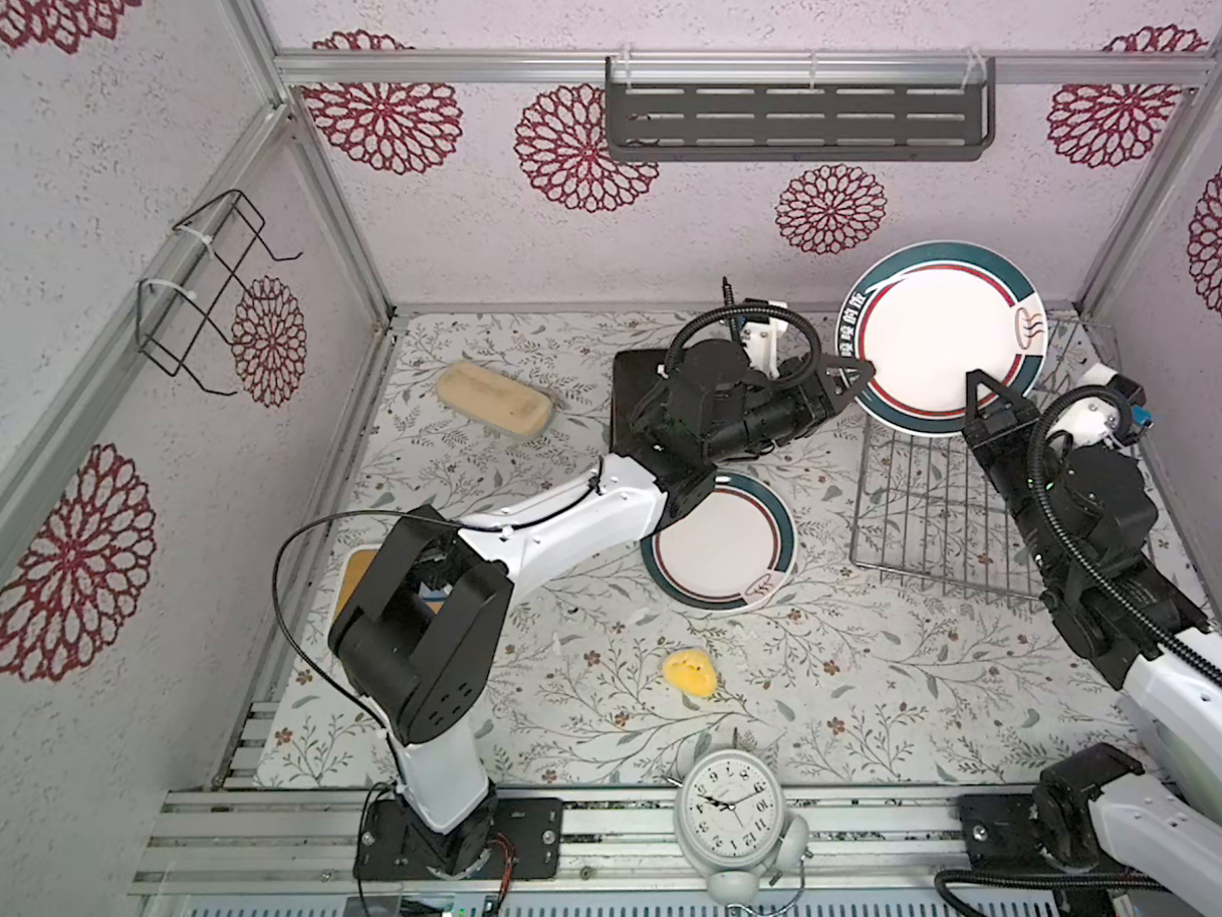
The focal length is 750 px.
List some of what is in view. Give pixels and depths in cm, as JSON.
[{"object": "white alarm clock", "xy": [731, 820], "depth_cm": 73.5}, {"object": "tan sponge block", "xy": [476, 392], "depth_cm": 107.6}, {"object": "yellow small piece", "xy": [691, 672], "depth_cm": 84.1}]
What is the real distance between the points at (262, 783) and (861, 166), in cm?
106.1
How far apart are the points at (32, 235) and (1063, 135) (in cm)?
116.6
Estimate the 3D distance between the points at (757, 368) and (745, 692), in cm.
38.3
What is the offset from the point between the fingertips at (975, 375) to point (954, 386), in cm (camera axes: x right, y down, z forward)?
-2.3, 1.1, -0.6
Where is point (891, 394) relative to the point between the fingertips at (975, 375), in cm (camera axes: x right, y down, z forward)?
-8.0, 1.9, 1.4
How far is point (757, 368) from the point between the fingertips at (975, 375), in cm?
21.5
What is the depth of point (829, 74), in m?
0.95
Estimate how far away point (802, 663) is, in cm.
87.6
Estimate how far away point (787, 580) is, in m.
0.93
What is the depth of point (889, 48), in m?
0.94
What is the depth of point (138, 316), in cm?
70.6
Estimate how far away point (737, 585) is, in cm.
92.1
